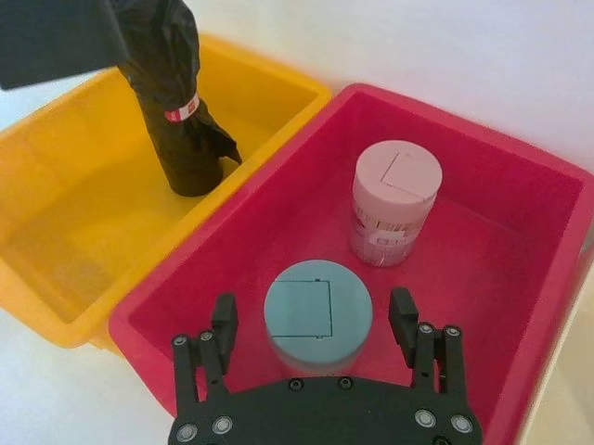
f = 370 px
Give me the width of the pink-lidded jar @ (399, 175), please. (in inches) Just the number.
1.8
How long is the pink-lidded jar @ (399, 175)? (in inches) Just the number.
3.5
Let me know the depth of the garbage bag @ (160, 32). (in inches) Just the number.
7.5
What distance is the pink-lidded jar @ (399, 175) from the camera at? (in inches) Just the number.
8.2
